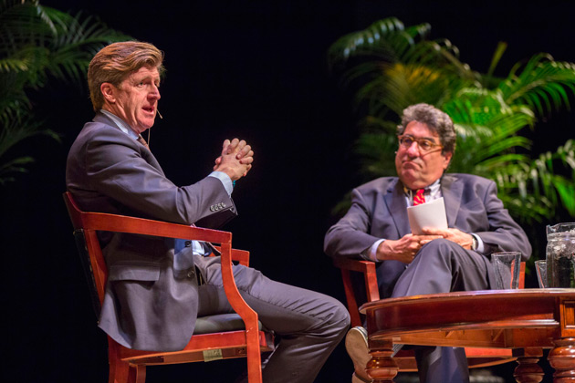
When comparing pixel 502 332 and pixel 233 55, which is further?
pixel 233 55

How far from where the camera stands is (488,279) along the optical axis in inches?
207

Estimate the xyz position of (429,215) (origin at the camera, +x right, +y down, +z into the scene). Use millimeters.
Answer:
(544, 93, 5527)

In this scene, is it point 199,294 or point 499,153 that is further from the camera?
point 499,153

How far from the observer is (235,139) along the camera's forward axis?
4645mm

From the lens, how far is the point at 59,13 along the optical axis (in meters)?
7.23

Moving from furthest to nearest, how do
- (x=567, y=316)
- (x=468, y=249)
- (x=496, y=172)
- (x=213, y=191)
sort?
1. (x=496, y=172)
2. (x=468, y=249)
3. (x=213, y=191)
4. (x=567, y=316)

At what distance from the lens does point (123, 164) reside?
13.6 ft

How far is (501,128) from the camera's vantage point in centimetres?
820

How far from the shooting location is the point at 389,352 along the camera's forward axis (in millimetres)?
4199

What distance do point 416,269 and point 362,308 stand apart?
794 mm

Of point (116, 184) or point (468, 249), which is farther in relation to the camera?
point (468, 249)

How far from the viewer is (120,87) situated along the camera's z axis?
459 centimetres

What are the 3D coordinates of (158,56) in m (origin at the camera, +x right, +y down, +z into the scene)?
(-0.42, -0.44, 4.68)

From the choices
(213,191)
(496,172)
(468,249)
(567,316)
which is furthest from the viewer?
(496,172)

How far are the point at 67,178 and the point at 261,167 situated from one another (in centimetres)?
474

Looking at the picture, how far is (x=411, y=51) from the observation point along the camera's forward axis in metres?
8.55

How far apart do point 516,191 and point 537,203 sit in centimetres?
53

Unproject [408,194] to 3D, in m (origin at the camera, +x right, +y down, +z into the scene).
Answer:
(0.54, 0.01, 6.44)

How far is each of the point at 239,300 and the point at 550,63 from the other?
173 inches

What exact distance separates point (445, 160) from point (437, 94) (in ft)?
6.41

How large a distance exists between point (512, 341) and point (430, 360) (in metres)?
0.30

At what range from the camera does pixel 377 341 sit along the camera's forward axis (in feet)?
13.7
